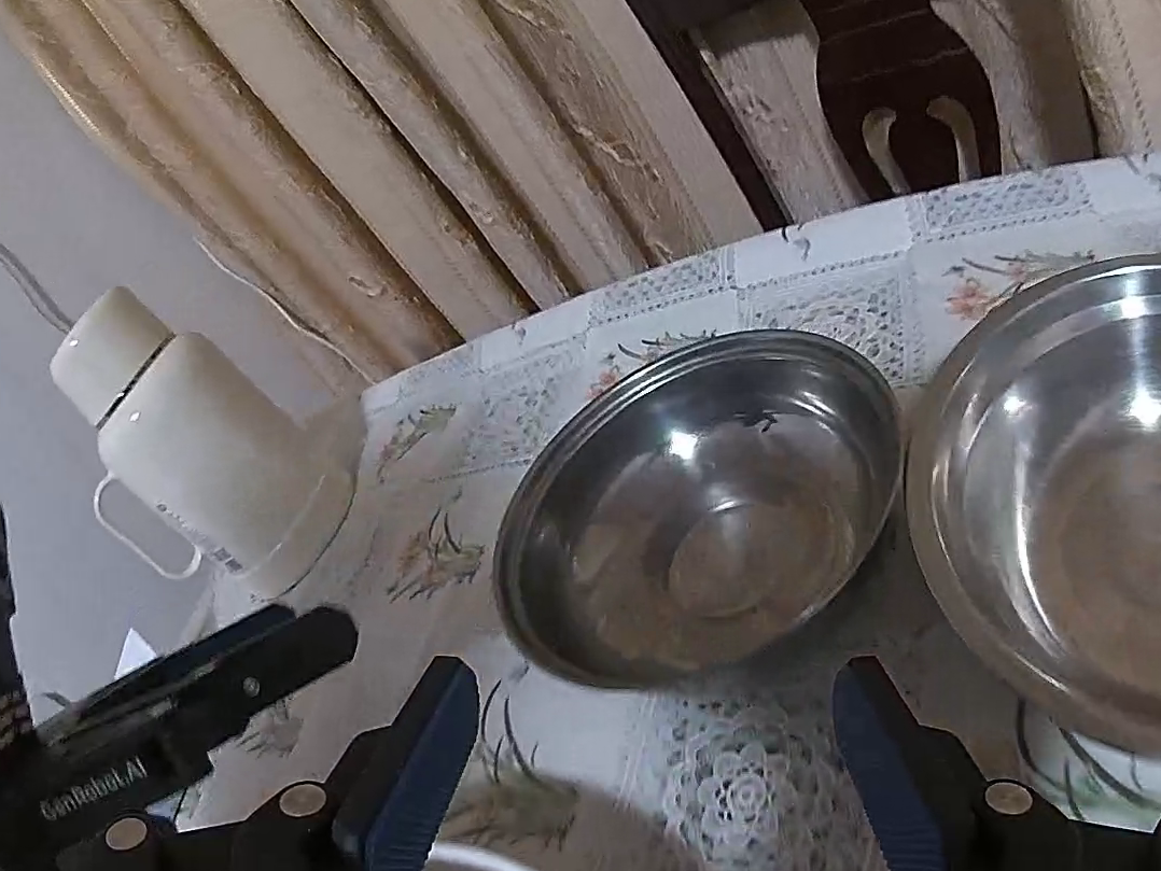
width of the steel bowl at (707, 505)?
I'd put it at 14.3 centimetres.
